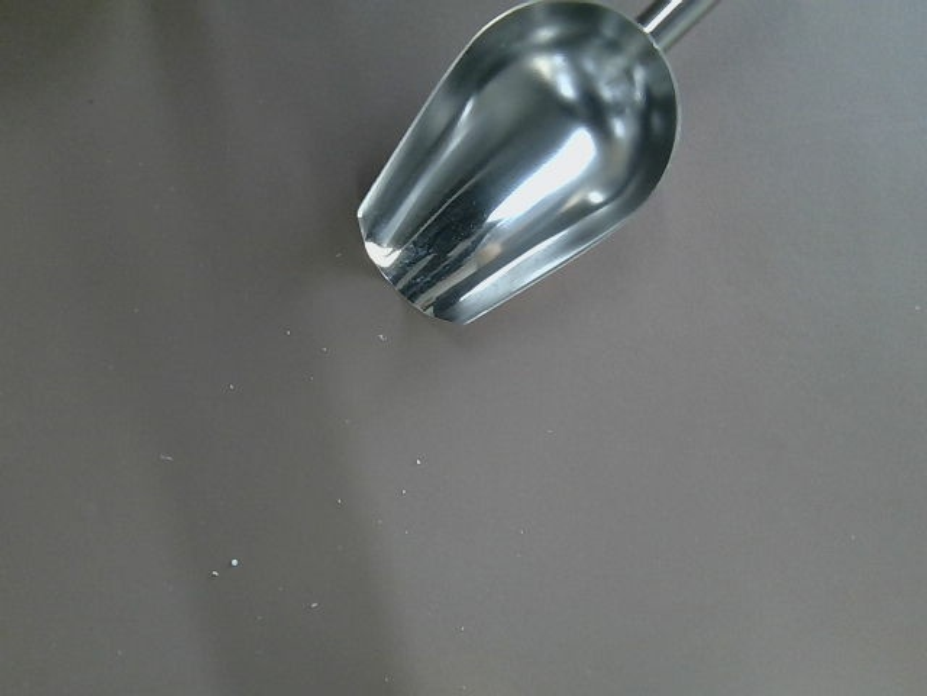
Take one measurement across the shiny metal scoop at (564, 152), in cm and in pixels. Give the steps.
True size ~ 9.6 cm
Edge pixels: (446, 74), (640, 203)
Size in pixels = sqrt((640 - 446)**2 + (203 - 74)**2) = 233 px
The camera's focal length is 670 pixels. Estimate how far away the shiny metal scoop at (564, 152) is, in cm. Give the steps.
Distance from the camera = focal length * true size / size in pixels = 670 * 9.6 / 233 = 27.6 cm
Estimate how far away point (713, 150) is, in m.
0.310
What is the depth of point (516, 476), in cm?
32.3
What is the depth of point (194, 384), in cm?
31.6
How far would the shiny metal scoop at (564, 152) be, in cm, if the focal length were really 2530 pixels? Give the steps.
Distance from the camera = focal length * true size / size in pixels = 2530 * 9.6 / 233 = 104.2 cm
